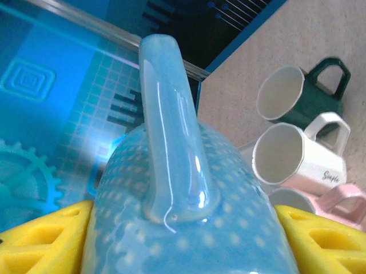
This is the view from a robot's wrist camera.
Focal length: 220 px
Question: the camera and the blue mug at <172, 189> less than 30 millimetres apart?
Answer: nope

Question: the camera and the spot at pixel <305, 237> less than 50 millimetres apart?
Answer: nope

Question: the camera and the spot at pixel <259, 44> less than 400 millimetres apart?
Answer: nope

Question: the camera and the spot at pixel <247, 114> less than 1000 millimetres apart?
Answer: yep

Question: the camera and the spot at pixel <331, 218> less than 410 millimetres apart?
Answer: yep

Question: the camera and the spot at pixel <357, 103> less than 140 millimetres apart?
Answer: nope

